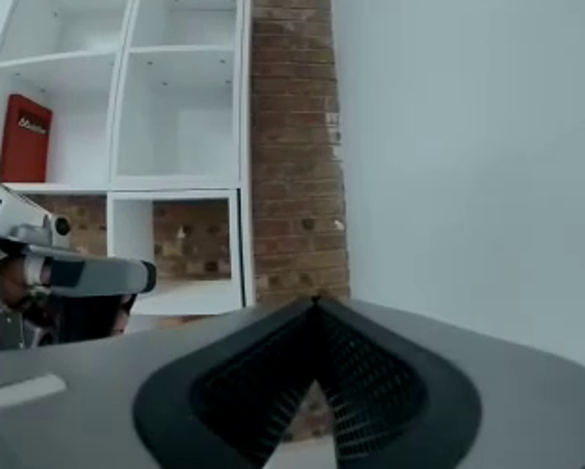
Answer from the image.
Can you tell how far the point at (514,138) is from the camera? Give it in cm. That's 25.3 cm.
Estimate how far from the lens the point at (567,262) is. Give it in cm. Depth: 21.3 cm.
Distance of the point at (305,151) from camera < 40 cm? no
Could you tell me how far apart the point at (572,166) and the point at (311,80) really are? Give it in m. Just about 0.843 m.
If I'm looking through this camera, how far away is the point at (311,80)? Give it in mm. Depth: 859 mm.
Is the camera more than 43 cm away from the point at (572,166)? no
